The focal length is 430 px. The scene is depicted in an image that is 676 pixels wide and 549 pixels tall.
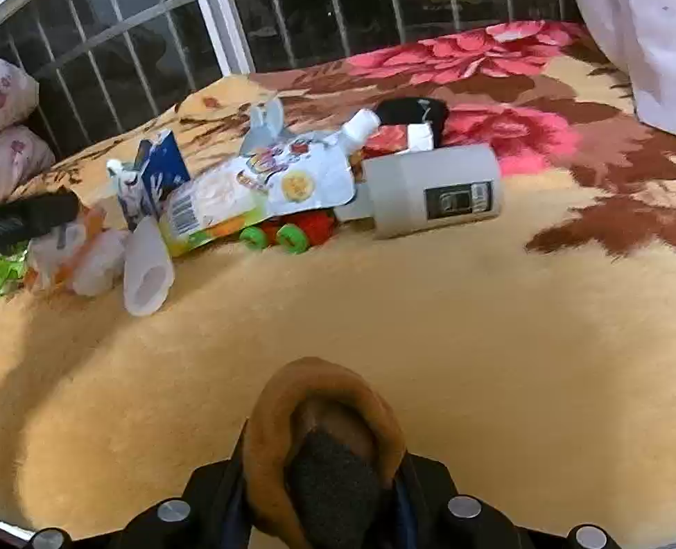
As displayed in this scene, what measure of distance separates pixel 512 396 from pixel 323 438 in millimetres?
73

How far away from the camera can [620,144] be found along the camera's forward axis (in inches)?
12.38

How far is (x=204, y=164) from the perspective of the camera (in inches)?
17.19

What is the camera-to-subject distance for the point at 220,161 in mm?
435

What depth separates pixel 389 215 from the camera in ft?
0.777

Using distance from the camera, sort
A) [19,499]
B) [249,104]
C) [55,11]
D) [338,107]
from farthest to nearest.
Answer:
[55,11], [249,104], [338,107], [19,499]

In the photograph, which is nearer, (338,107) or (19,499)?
(19,499)

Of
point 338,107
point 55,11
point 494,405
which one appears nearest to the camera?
point 494,405

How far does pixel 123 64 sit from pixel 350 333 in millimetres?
922

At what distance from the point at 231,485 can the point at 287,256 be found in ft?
0.583

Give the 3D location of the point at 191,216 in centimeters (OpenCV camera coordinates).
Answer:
(-10.0, -4.1, 28.0)

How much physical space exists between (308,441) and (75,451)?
13.1cm

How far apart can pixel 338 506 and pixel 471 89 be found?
0.503 m

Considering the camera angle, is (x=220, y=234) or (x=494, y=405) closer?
(x=494, y=405)

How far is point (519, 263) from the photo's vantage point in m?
0.183

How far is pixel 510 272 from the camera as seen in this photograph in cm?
17.8

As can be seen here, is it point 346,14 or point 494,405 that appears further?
point 346,14

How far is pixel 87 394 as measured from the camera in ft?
0.555

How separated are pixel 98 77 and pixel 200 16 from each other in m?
0.288

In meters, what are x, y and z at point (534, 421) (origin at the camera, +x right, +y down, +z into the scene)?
(0.062, 0.044, 0.117)

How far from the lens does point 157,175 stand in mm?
303

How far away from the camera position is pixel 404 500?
78 mm

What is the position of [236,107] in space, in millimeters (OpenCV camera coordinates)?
(-149, -254, 595)
